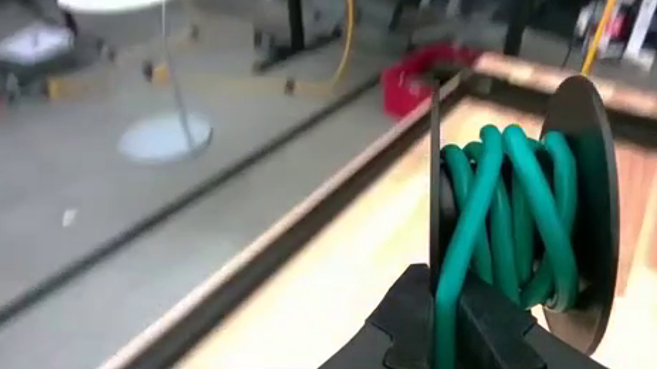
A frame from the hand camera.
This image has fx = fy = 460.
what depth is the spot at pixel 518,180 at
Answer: Relative to the camera, the spot at pixel 518,180 sits at a depth of 10.1 centimeters.
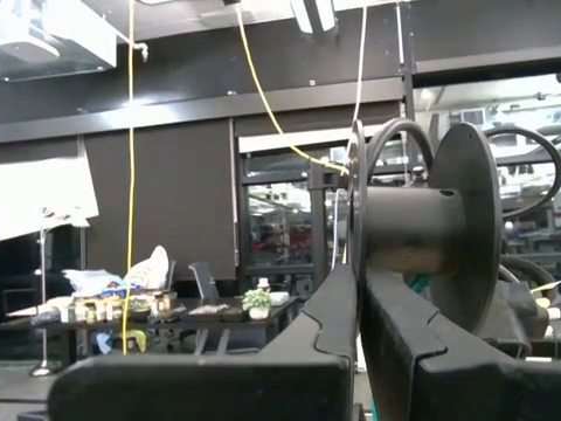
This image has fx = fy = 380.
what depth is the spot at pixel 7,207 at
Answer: Relative to the camera, the spot at pixel 7,207 sits at a depth of 402.7 centimeters.
